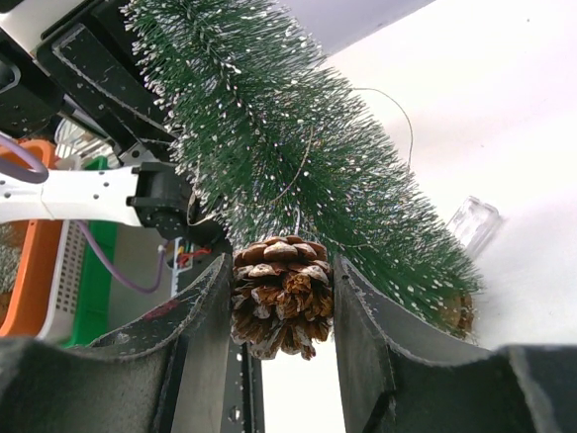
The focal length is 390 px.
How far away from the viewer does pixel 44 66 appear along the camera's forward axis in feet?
0.702

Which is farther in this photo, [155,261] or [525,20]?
[155,261]

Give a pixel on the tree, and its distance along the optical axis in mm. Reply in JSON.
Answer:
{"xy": [295, 159], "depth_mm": 179}

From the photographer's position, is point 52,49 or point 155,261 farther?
point 155,261

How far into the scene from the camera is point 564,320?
33.3 centimetres

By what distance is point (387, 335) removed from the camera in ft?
0.248

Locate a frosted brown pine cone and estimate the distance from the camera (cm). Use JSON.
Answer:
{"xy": [281, 304], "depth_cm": 12.4}

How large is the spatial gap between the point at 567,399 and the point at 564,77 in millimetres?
500

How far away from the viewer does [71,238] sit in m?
0.627

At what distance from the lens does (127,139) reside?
27.5 centimetres

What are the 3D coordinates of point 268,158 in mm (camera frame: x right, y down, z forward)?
(-9, -26, 177)

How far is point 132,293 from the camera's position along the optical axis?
0.644m

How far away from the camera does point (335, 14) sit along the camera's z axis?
640 millimetres

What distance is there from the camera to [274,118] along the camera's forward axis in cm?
17.3

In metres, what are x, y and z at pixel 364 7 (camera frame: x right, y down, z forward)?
(0.126, -0.346, 0.631)

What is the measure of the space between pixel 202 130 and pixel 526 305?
33.7 centimetres

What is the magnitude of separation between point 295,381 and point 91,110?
0.352 metres

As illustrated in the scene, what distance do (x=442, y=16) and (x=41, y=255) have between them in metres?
0.675
